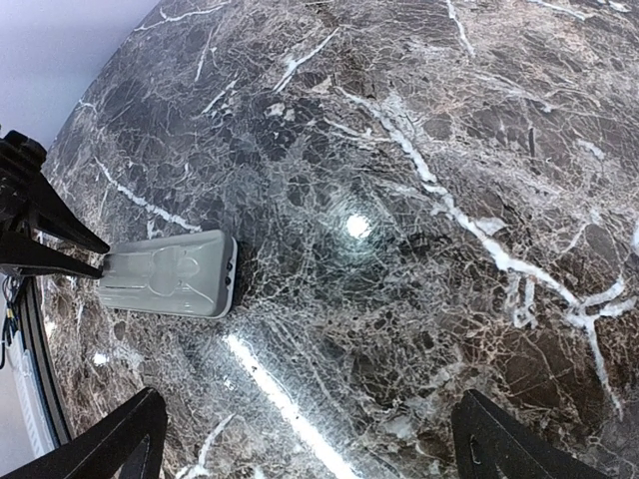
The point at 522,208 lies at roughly 13 centimeters from the camera.
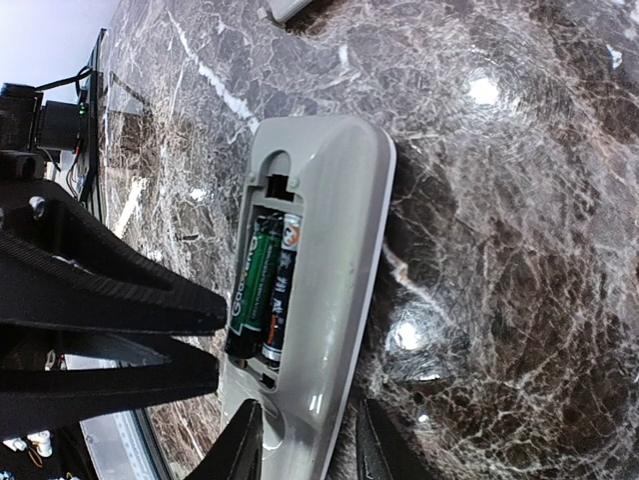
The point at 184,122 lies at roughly 18 centimeters from the camera.
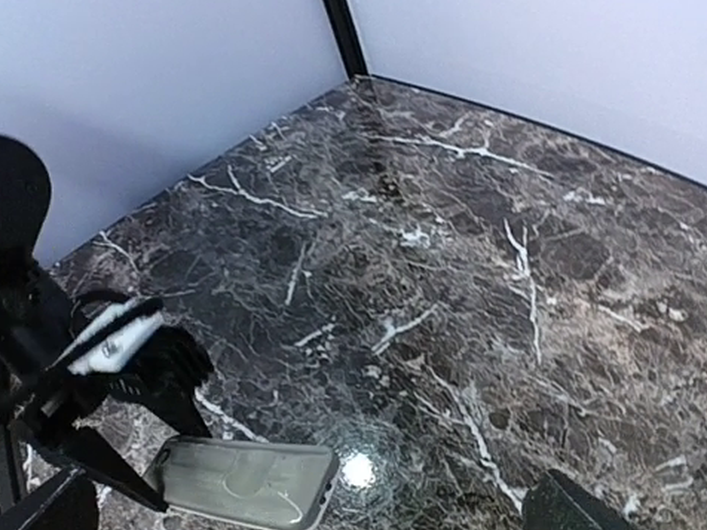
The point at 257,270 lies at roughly 54 centimeters from the camera.
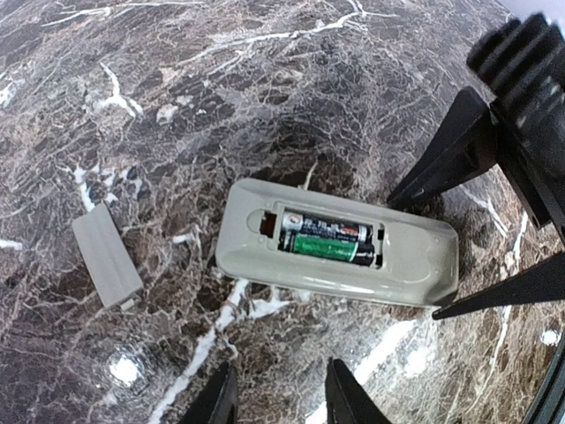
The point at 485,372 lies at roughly 14 centimeters from the camera.
